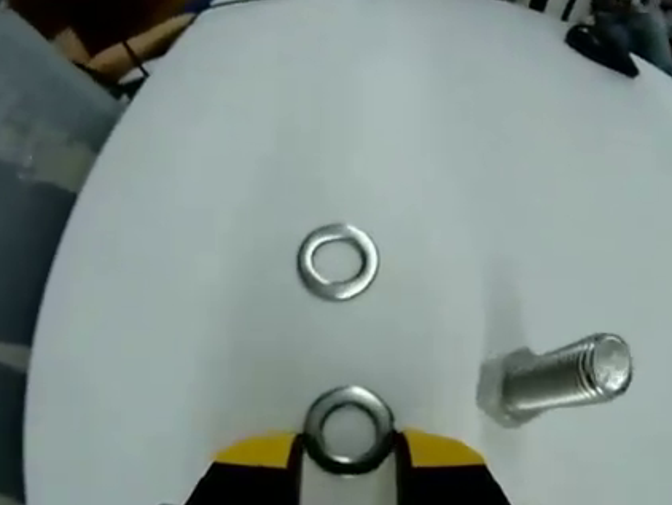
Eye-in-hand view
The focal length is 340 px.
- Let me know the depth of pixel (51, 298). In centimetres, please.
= 14.7
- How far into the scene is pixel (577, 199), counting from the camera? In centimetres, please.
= 16.3
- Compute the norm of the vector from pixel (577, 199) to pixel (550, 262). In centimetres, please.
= 5.4
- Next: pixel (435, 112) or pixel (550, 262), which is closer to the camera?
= pixel (550, 262)
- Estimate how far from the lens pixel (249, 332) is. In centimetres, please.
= 13.6
